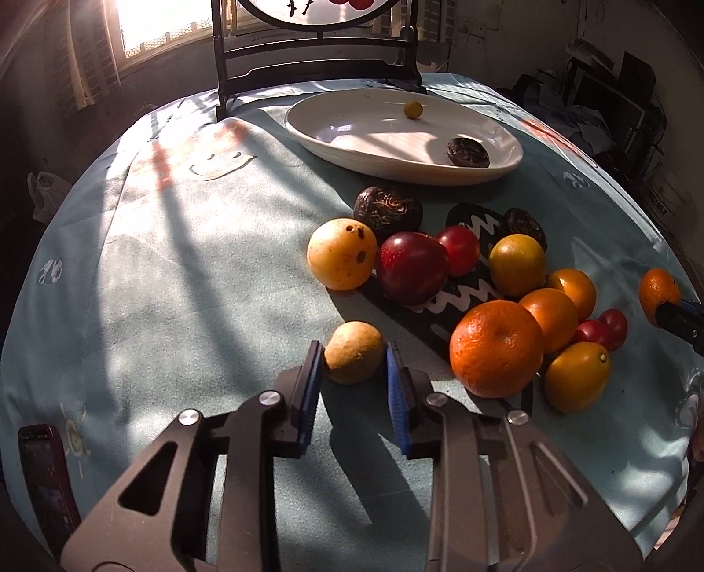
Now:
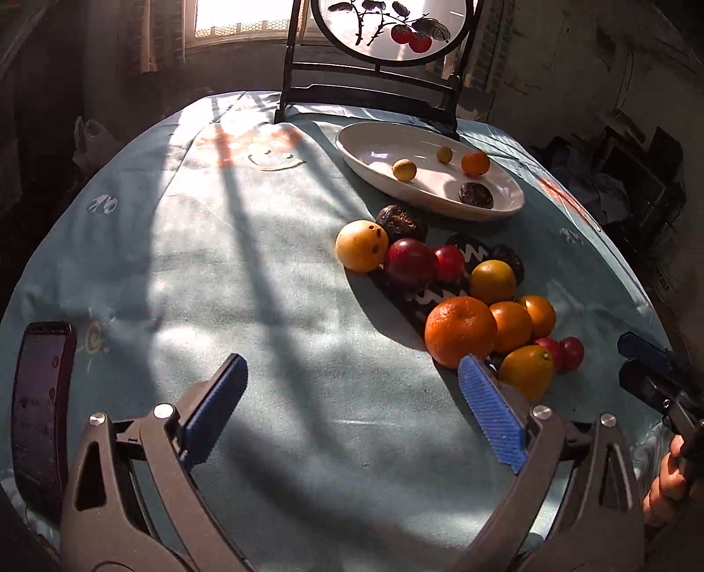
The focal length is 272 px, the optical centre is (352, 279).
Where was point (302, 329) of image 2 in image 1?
hidden
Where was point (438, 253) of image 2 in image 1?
[444, 240]
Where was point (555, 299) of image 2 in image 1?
[583, 262]
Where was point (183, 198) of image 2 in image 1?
[123, 241]
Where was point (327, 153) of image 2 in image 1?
[279, 140]
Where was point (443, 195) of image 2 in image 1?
[429, 159]
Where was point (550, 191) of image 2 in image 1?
[538, 132]
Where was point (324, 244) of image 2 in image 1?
[293, 261]
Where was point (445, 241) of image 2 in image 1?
[445, 219]
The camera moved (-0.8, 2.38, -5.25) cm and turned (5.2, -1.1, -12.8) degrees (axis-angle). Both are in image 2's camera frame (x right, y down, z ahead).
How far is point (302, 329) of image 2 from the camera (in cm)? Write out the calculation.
Match in image 1: hidden, so can't triangulate
Depth: about 16.5 cm
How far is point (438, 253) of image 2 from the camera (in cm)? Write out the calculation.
Match in image 1: (444, 240)
Lens distortion: small
With the camera's turn undone = (444, 240) rotated by (-5.2, 1.1, 12.8) degrees = (453, 286)
Parallax in y = 286 - 253 = 33 px
Pixels from centre = 286 - 279 = 7 px
Depth = (focal length * move down - pixels from centre * move ahead) / parallax = (272 * 2.38 - 7 * (-5.25)) / 33 = (647.36 - (-36.75)) / 33 = 684.11 / 33 = 20.7 cm
